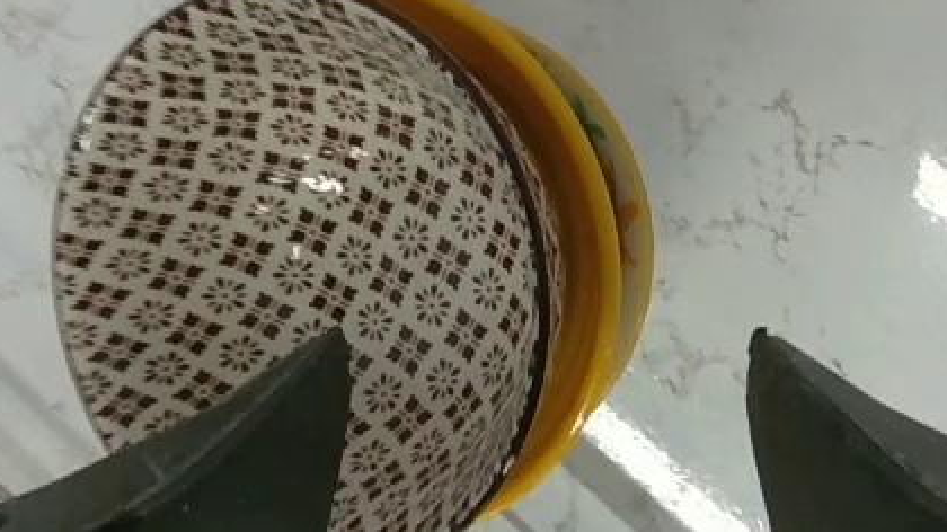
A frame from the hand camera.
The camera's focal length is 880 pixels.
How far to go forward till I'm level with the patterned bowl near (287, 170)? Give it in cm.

Roughly 7.0 centimeters ahead of the tips.

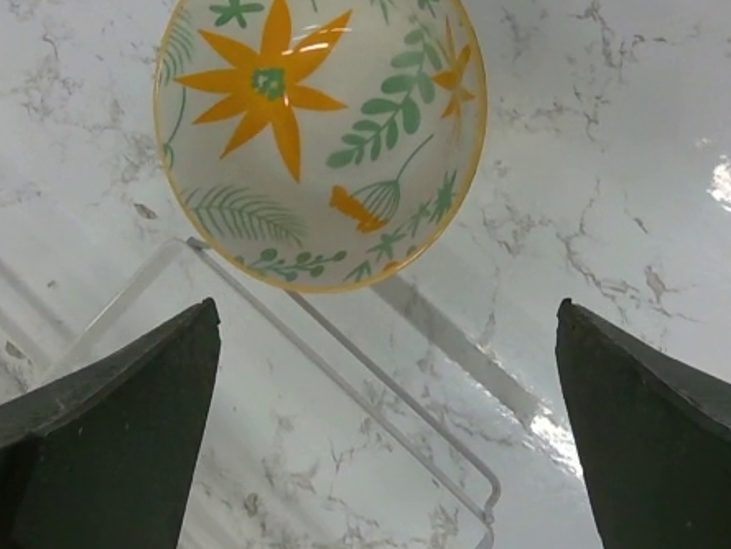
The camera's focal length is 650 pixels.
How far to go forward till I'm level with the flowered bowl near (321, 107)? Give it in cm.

Roughly 12.1 centimeters ahead of the tips.

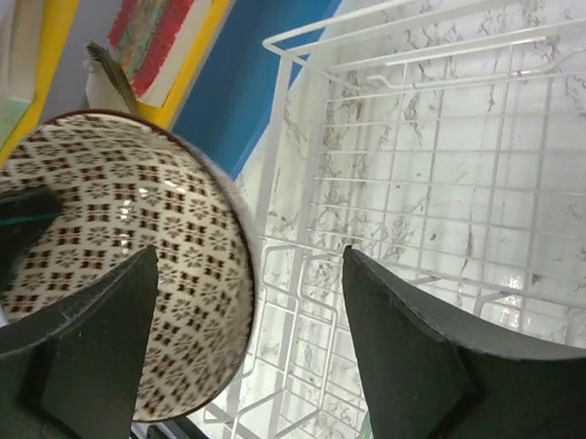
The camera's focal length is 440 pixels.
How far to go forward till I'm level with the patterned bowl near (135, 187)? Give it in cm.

Roughly 5.0 centimeters ahead of the tips.

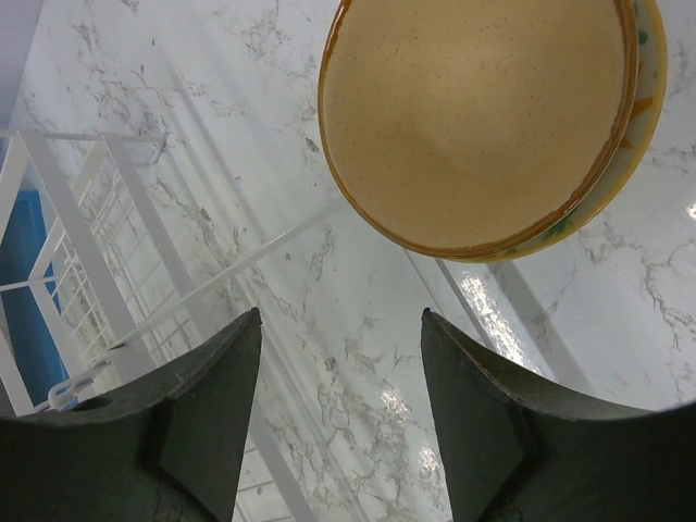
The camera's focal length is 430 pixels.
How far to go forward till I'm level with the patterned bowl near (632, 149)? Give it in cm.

Roughly 3.1 centimeters ahead of the tips.

